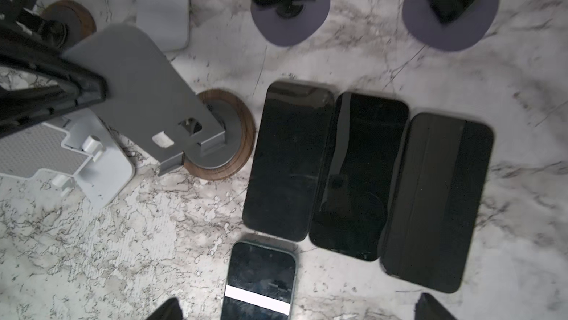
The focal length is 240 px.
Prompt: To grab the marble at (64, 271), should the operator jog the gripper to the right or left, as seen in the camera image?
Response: left

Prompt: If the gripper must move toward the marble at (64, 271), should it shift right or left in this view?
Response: left

